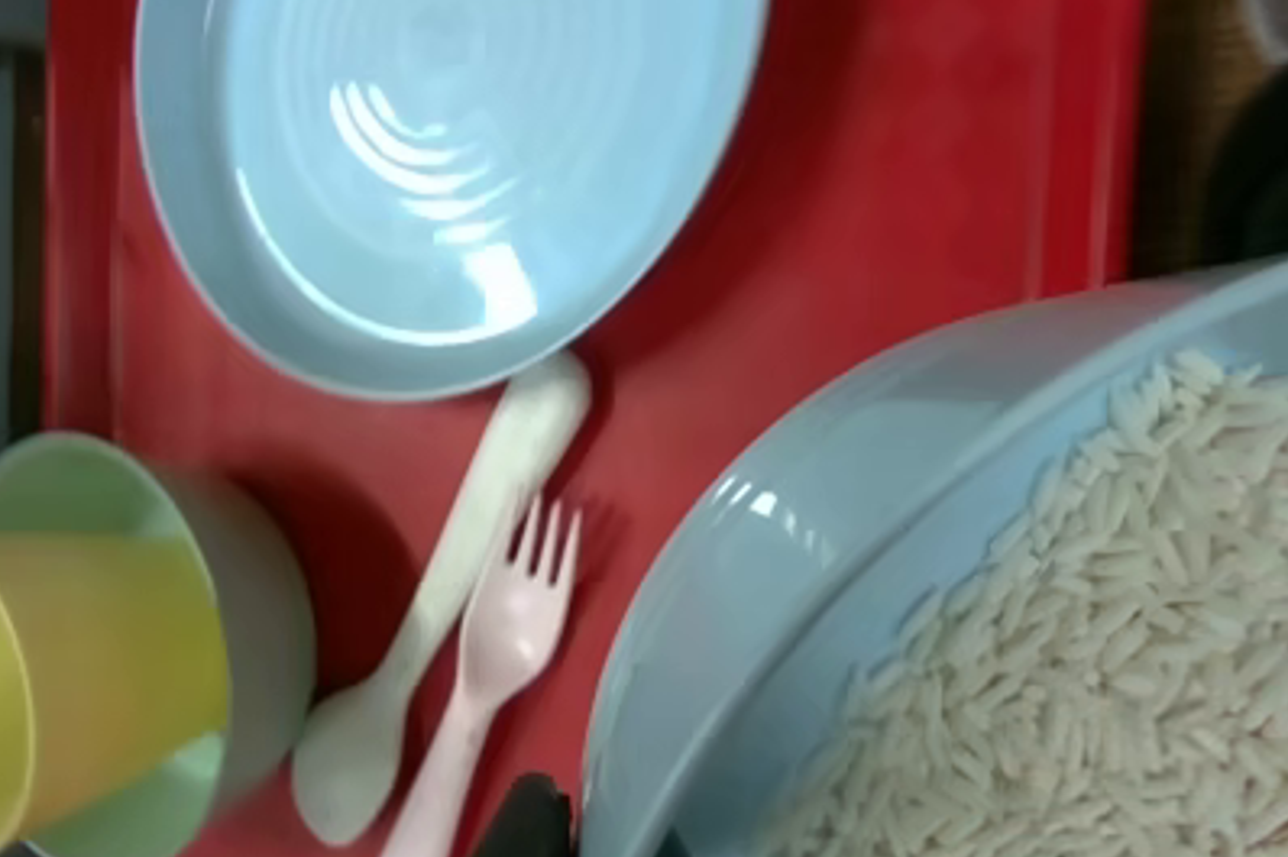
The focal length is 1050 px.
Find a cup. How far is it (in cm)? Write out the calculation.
Pixel: (30, 664)
Edges: (37, 535), (37, 829)
Size in the image = 829 - 535 = 294 px
Physical size ≈ 6.7 cm
Distance from the camera = focal length * physical size / size in the image = 1050 * 6.7 / 294 = 23.9 cm
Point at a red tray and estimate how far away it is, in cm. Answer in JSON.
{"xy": [917, 202], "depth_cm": 21.7}
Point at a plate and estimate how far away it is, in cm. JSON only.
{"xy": [448, 33], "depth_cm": 26.7}
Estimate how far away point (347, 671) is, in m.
0.292
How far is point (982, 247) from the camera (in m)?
0.211
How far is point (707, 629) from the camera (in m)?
0.081
